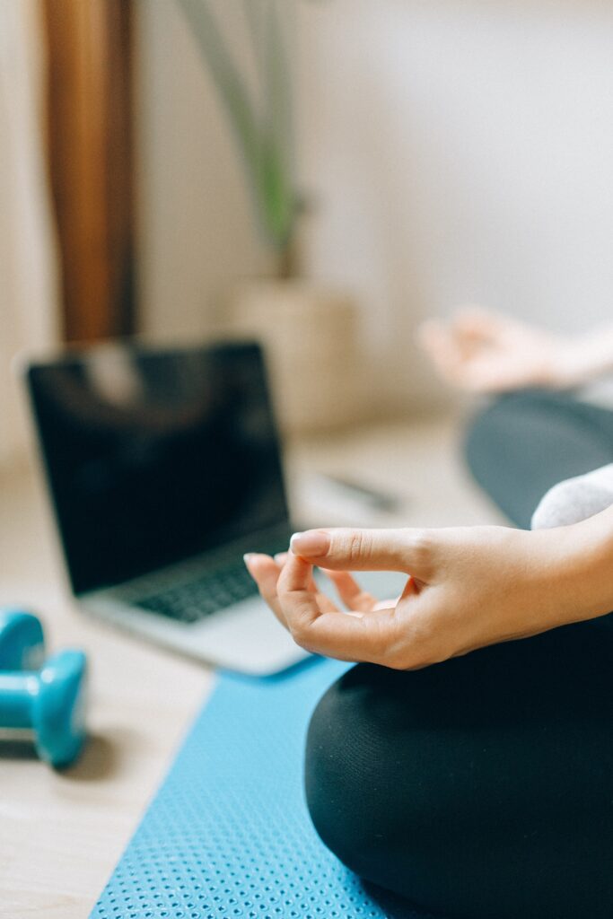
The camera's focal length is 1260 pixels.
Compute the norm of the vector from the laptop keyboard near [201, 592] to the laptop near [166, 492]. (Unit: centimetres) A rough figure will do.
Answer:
They're about 10 centimetres apart.
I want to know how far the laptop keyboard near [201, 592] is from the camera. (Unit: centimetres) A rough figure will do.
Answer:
Somewhere near 103 centimetres.
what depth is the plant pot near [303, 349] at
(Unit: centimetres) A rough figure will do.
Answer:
The depth is 176 centimetres.
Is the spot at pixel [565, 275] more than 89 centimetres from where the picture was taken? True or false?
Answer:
true
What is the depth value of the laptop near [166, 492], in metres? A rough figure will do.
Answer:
1.07 metres or so.
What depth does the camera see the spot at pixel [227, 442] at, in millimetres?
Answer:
Around 1133 millimetres.
